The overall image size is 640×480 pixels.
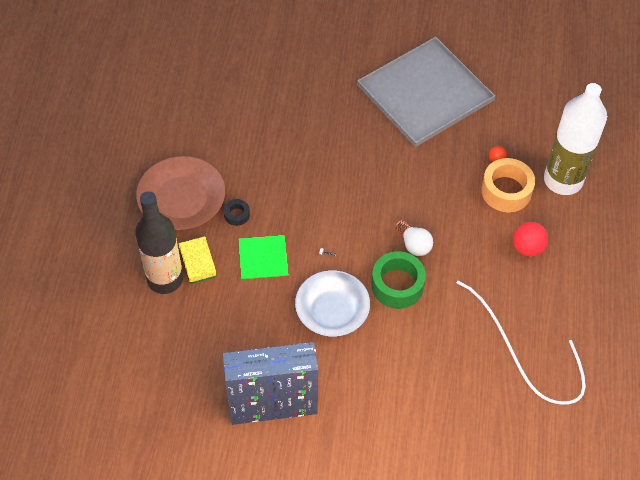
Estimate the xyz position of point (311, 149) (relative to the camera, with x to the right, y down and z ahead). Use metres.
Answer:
(-0.019, -0.203, 2.567)

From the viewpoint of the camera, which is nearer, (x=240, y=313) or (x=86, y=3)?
(x=240, y=313)

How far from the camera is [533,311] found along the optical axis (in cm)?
235.8

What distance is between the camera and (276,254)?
242.0 centimetres

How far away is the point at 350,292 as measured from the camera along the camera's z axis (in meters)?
2.366

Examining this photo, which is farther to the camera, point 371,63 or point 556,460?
point 371,63

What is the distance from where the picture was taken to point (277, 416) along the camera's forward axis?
7.270 feet

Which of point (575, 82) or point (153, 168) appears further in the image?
point (575, 82)

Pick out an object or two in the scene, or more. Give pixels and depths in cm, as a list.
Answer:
- box (271, 383): 208.3 cm
- bottle (158, 247): 221.5 cm

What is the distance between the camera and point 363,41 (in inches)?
107.67

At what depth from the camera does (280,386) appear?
209.9 centimetres

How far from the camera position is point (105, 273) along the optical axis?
7.856ft

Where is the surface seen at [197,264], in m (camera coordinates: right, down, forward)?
(-0.254, 0.051, 2.376)

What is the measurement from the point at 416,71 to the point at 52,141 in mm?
852

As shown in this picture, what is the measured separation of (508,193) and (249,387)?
0.744m

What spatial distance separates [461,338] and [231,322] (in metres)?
0.469

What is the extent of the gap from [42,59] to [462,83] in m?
0.987

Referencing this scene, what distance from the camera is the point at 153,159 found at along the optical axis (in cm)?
254.8
